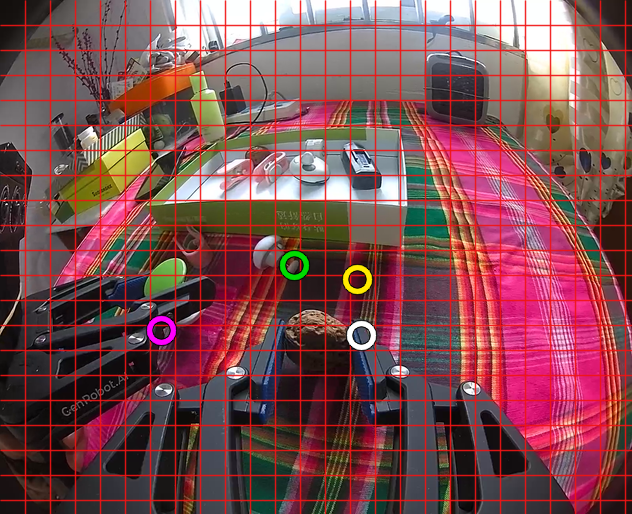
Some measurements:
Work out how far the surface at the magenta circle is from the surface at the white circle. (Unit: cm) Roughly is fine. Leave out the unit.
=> 9
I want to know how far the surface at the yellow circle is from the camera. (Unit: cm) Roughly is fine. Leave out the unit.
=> 15
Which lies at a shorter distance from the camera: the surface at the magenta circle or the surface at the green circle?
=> surface at the magenta circle
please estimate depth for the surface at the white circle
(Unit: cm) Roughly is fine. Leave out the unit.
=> 10
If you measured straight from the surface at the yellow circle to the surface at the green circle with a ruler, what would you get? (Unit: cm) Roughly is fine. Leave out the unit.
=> 4
